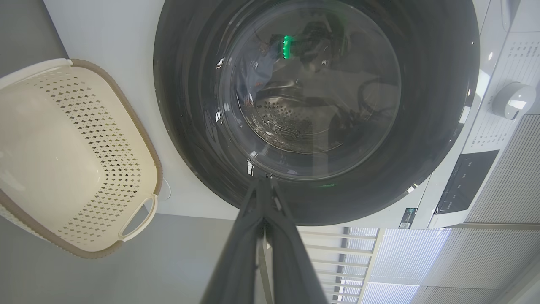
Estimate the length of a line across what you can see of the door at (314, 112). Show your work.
Actual size ≈ 44.1 cm
Edges: (161, 112), (460, 112)
Size in the image = 460 − 161 = 299 px
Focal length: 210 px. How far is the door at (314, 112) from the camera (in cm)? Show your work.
Depth = focal length × actual size / size in the image = 210 × 44.1 / 299 = 31.0 cm
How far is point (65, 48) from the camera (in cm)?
36.2
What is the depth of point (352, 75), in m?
0.32
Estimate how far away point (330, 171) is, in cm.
37.6
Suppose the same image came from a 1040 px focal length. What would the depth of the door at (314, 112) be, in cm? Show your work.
Depth = focal length × actual size / size in the image = 1040 × 44.1 / 299 = 153.4 cm
